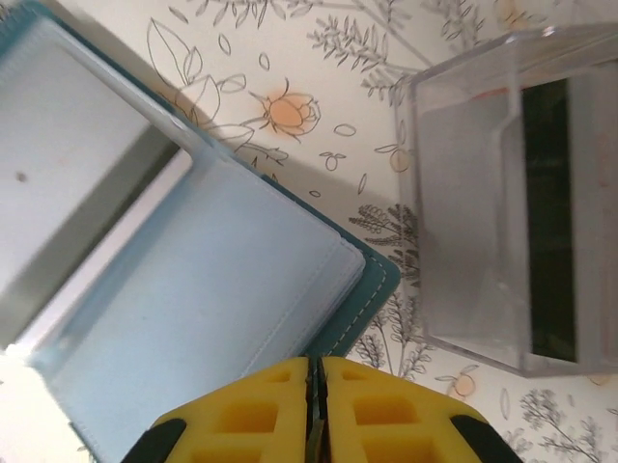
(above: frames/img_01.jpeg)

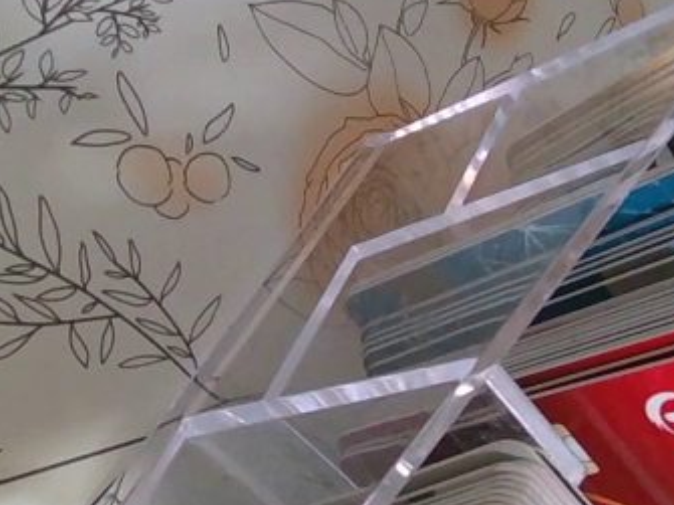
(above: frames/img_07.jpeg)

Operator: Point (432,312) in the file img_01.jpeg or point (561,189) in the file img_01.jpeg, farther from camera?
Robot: Looking at point (432,312) in the file img_01.jpeg and point (561,189) in the file img_01.jpeg, the one further back is point (432,312) in the file img_01.jpeg.
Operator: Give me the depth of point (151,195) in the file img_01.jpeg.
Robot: Measured from the camera, point (151,195) in the file img_01.jpeg is 120 mm away.
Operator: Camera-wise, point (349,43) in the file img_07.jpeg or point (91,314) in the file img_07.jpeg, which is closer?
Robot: Between point (349,43) in the file img_07.jpeg and point (91,314) in the file img_07.jpeg, the one closer to the camera is point (91,314) in the file img_07.jpeg.
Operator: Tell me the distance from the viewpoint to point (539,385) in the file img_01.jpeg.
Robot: The estimated depth of point (539,385) in the file img_01.jpeg from the camera is 166 mm.
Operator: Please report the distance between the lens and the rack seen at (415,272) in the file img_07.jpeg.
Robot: From the look of it, the rack seen at (415,272) in the file img_07.jpeg is 111 mm from the camera.
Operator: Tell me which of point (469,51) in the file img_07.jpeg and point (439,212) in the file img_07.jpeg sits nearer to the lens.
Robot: Weighing point (469,51) in the file img_07.jpeg against point (439,212) in the file img_07.jpeg for camera distance, the nearer is point (439,212) in the file img_07.jpeg.
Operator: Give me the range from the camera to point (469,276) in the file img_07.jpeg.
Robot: Along the camera's viewing axis, point (469,276) in the file img_07.jpeg is 101 mm out.
